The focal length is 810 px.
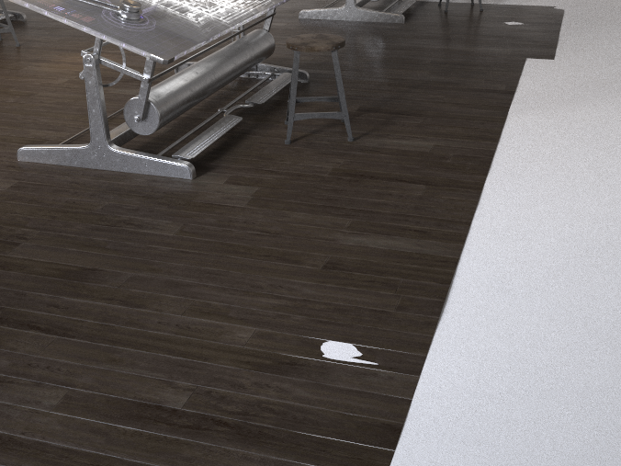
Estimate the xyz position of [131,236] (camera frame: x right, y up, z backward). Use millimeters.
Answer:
(-729, -12, -3373)

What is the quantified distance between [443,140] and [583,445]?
236 cm

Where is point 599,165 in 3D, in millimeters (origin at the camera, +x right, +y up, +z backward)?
(1413, 326, -3916)

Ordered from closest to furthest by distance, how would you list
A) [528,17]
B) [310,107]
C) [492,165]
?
[492,165]
[310,107]
[528,17]

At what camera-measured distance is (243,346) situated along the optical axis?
2.65m

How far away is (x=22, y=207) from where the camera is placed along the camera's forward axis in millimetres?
3669

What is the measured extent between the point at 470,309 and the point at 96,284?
1347 millimetres

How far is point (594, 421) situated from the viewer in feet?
7.44

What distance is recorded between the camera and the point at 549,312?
9.08ft

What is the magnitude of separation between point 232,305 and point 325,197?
0.96 metres

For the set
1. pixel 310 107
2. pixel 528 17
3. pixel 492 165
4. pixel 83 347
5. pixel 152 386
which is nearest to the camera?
pixel 152 386

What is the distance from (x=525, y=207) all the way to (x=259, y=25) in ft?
13.6

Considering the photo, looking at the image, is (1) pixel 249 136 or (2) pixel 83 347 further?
(1) pixel 249 136

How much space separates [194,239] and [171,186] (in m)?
0.59

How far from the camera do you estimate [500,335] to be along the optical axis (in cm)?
265

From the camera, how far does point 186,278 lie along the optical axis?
3.04 meters

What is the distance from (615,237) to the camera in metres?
3.24

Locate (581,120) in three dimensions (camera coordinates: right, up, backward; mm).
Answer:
(1535, 633, -4525)

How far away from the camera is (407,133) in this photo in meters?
4.41

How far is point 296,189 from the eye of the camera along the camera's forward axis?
148 inches

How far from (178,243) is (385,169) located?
1.15 m

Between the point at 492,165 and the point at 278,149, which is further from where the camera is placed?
the point at 278,149

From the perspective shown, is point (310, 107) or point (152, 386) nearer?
point (152, 386)
